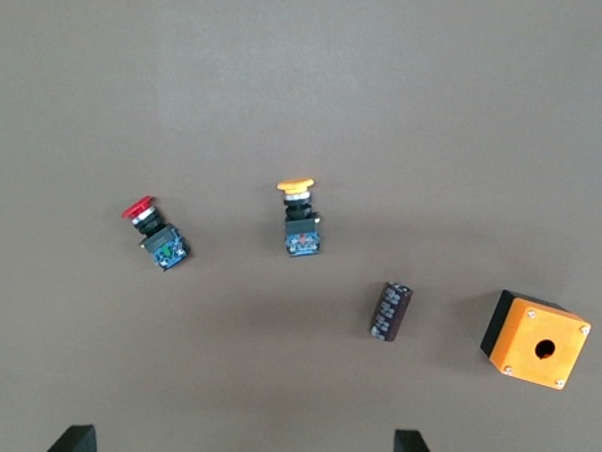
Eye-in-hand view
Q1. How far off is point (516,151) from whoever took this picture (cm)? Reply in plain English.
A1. Maybe 55 cm.

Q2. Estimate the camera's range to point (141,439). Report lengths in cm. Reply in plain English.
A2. Estimated at 61 cm.

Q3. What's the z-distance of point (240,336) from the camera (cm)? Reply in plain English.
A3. Roughly 59 cm from the viewpoint.

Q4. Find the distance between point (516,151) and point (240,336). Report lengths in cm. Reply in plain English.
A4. The distance is about 37 cm.

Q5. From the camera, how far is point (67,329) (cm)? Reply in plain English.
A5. The depth is 59 cm.

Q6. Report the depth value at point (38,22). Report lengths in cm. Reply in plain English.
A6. It's about 53 cm away.

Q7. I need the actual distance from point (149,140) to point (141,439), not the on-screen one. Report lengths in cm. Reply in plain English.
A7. Approximately 37 cm.

